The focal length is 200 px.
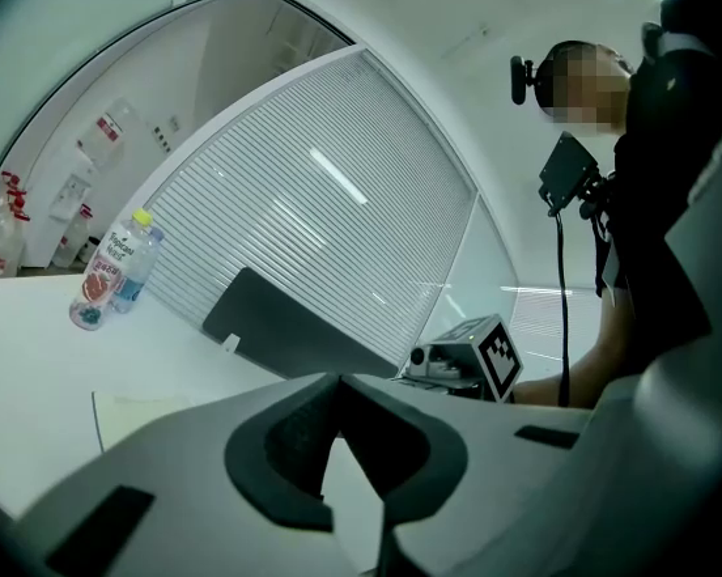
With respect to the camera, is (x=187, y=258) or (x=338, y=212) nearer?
(x=187, y=258)

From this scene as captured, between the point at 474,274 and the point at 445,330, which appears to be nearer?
the point at 445,330

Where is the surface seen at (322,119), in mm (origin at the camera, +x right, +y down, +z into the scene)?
(-148, -714, 655)

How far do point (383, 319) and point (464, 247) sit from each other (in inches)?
31.07

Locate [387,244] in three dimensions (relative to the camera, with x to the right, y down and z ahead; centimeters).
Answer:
(12.2, -19.9, 87.1)

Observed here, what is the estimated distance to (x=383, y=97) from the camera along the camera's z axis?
820 millimetres

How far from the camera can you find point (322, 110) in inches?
25.59

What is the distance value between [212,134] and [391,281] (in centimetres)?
91.3

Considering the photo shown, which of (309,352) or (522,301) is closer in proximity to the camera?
(309,352)

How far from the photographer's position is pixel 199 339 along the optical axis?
1.446 feet

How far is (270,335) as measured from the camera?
1.896 ft

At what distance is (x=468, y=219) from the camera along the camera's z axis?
1.229 meters

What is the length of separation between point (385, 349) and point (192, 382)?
2.509 ft

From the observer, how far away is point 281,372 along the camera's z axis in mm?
605

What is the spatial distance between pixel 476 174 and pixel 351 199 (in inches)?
46.83

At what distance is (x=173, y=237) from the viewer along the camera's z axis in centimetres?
43.3

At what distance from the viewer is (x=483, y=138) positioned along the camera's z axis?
4.517 feet
